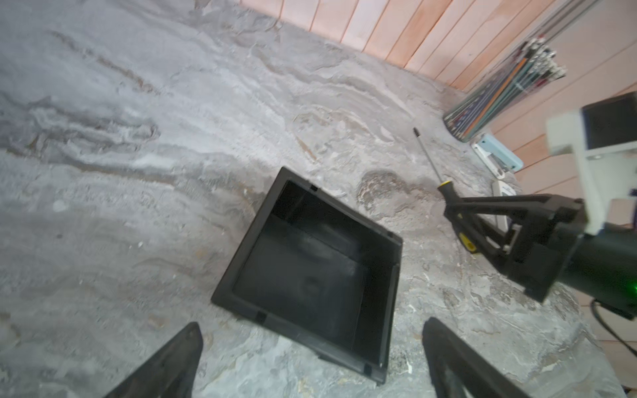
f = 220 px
Operator: Give me the range from the camera to point (292, 288). (in m)
Robot: The depth is 0.25 m.
Operator: Does point (485, 254) lie farther from the camera than point (404, 146)? Reply YES or NO.
Robot: NO.
Operator: What is the distance between the camera and point (385, 123) (m)?
Robot: About 0.44 m.
Operator: Point (452, 24) is how far from the camera (m)?
Robot: Its depth is about 0.53 m.
